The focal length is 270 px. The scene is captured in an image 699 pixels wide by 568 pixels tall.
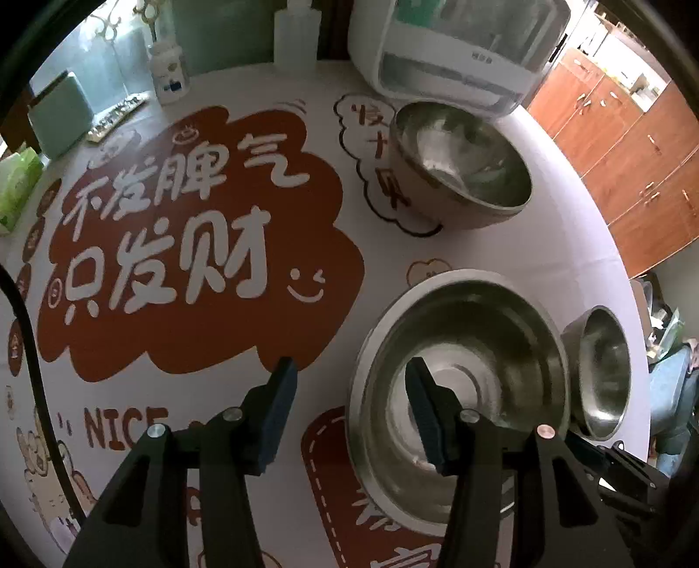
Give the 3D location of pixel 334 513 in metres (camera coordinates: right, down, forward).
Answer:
(-0.008, 0.138, 0.130)

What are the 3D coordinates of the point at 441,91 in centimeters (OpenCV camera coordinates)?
(12.1, -26.5, 25.8)

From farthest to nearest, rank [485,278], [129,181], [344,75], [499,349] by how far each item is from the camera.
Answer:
[344,75] → [129,181] → [499,349] → [485,278]

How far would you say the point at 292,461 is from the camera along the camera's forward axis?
139 millimetres

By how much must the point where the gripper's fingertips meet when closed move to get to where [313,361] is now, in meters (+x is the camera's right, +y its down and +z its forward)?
(-0.021, 0.005, 0.032)

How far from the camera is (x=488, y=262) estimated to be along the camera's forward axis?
8.24 inches

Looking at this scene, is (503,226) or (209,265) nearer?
(209,265)

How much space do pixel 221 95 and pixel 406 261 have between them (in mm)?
314

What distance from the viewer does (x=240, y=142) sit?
0.216 m

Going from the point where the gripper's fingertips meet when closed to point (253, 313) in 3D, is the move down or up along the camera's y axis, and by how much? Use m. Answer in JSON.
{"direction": "up", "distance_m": 0.023}

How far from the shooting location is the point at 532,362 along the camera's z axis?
15.0 centimetres

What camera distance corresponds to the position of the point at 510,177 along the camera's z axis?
0.177 meters

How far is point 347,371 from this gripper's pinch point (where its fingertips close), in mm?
35

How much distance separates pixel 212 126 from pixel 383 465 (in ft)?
1.097

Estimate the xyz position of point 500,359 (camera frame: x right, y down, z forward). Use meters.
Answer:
(0.108, 0.044, 0.165)

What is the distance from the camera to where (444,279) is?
13.7 cm

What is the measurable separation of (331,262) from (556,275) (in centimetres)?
23.5

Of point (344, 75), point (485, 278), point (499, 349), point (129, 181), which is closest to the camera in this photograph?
point (485, 278)

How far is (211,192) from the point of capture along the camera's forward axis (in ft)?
0.632

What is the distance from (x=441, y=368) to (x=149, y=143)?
36.7 centimetres

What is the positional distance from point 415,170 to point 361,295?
90 mm

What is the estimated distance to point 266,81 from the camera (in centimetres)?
26.4

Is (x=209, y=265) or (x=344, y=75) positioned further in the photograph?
(x=344, y=75)

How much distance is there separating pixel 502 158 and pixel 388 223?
12.0cm

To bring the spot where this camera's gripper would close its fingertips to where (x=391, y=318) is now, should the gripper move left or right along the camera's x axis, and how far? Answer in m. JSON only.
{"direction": "right", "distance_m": 0.021}

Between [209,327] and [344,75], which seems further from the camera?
[344,75]

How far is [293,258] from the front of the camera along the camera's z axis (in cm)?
18.3
